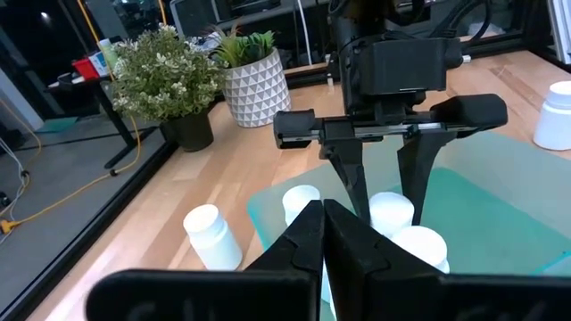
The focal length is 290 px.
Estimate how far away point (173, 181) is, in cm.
48.3
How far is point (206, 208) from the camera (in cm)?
28.4
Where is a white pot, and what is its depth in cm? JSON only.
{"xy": [256, 94], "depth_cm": 54.1}
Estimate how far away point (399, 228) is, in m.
0.22
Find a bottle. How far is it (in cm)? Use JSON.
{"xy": [211, 236], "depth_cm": 27.3}
